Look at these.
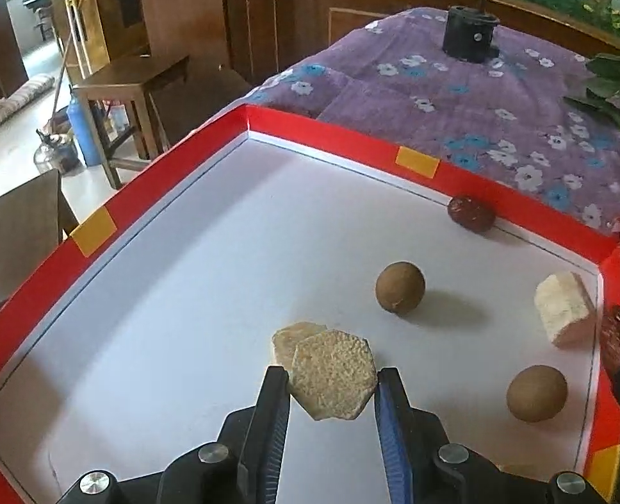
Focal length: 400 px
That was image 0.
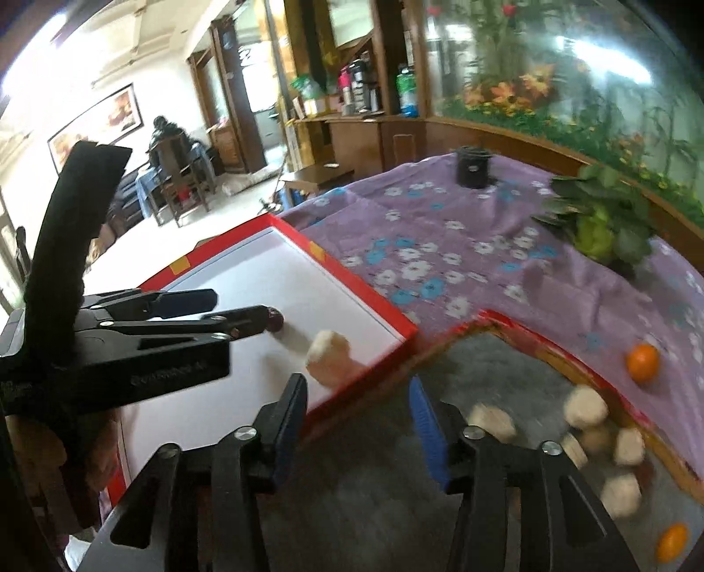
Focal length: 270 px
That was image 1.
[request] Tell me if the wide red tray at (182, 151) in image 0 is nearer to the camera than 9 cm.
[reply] No
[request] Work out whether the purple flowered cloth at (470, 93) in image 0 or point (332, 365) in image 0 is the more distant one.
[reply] purple flowered cloth at (470, 93) in image 0
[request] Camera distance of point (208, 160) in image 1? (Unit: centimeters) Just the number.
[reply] 258.2
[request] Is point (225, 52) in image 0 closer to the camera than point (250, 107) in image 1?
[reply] Yes
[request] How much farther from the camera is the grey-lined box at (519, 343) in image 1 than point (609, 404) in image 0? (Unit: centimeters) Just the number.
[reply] 4.9
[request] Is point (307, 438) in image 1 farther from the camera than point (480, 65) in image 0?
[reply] No
